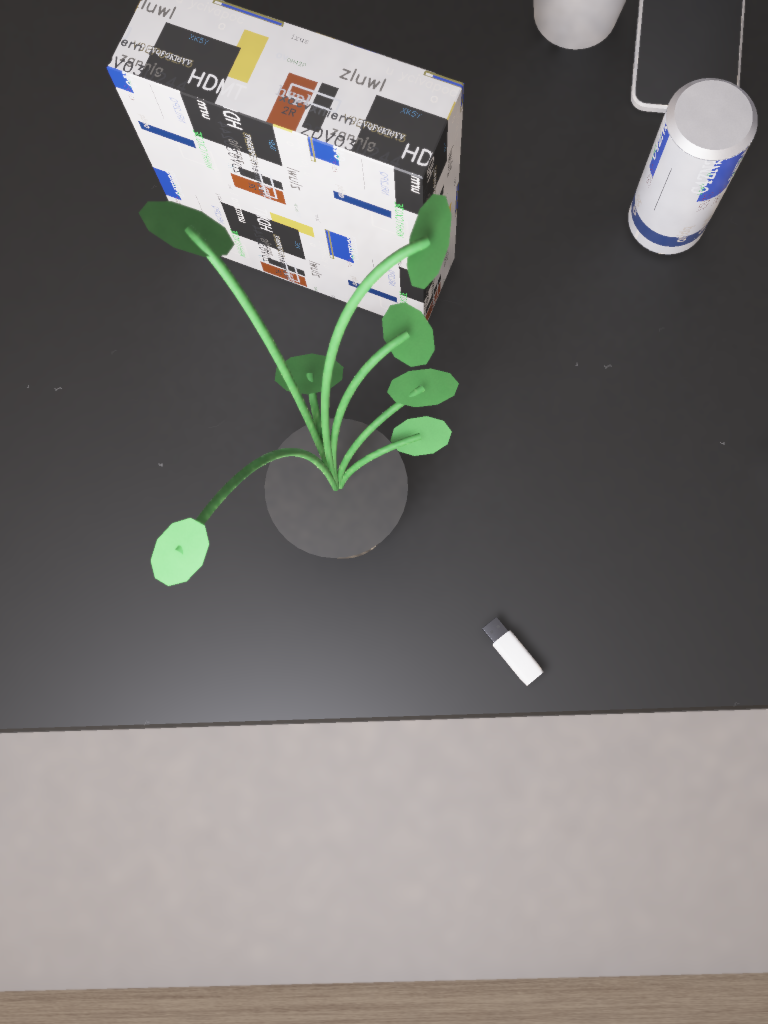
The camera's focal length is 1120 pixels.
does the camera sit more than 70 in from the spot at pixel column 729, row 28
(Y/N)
N
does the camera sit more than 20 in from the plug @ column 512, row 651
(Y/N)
Y
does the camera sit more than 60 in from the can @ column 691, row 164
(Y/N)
N
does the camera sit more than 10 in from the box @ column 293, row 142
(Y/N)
Y
